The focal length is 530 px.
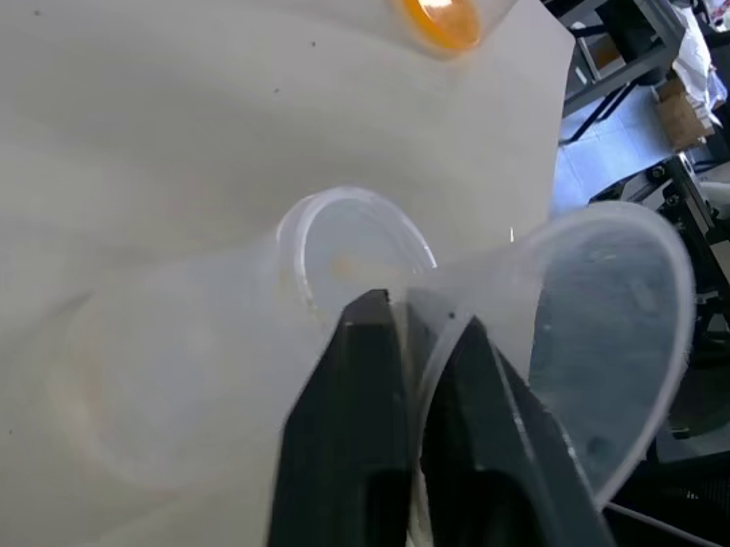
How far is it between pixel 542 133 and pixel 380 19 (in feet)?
0.559

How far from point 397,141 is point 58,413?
0.763ft

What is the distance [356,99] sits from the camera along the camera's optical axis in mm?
311

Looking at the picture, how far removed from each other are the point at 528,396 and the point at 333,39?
0.975 feet

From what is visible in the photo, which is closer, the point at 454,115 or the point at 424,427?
the point at 424,427

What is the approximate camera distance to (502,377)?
0.066m

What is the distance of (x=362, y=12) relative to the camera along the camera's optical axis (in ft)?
1.116

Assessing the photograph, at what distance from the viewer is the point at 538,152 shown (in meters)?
0.425

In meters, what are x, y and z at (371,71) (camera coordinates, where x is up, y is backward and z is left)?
(0.127, -0.328, -0.004)

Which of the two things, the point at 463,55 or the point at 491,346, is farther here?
the point at 463,55

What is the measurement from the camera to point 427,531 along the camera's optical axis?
0.071 meters

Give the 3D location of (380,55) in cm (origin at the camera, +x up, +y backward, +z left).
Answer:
(14.2, -33.9, -1.0)

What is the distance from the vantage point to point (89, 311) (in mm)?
183

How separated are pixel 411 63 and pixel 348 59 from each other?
5.8cm

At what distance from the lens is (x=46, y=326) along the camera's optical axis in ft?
0.572

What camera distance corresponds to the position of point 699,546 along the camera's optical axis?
48.3cm
